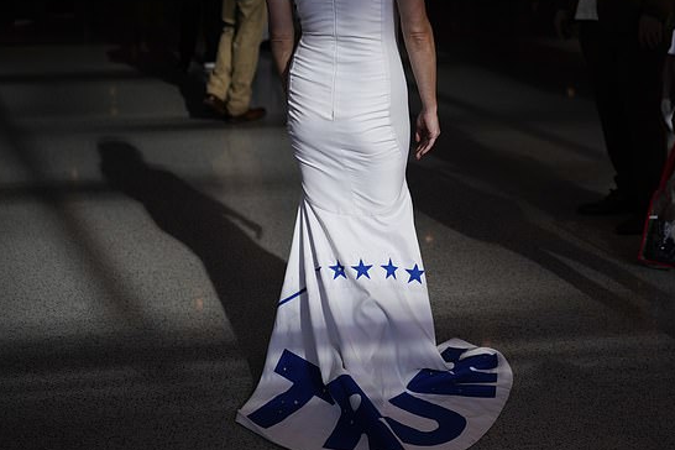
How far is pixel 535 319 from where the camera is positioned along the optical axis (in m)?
3.43

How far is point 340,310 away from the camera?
2870mm

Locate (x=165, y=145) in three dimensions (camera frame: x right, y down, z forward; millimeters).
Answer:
(-967, -447, 5754)

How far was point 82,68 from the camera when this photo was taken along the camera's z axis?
26.0 feet

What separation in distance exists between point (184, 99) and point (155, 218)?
2.53m

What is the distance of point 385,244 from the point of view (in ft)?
9.36

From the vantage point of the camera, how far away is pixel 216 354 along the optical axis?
10.6 feet

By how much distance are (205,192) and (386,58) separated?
2.31 metres

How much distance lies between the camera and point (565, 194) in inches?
187

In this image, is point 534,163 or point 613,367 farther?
point 534,163

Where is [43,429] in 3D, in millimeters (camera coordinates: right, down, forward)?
(-799, 557, 2798)

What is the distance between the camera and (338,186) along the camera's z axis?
9.27 feet

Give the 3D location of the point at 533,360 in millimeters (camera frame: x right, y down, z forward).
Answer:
(604, 417, 3138)

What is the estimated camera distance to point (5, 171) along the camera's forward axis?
530 centimetres

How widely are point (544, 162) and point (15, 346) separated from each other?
298 cm

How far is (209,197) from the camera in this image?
15.8 ft

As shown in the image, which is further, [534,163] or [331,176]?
[534,163]

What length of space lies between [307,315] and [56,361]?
84 cm

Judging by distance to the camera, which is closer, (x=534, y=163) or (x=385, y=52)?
(x=385, y=52)

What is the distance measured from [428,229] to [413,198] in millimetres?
429

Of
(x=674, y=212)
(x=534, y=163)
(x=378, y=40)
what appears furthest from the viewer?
(x=534, y=163)

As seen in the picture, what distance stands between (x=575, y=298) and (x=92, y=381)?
1670mm

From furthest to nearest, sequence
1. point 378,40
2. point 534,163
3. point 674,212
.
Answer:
1. point 534,163
2. point 674,212
3. point 378,40
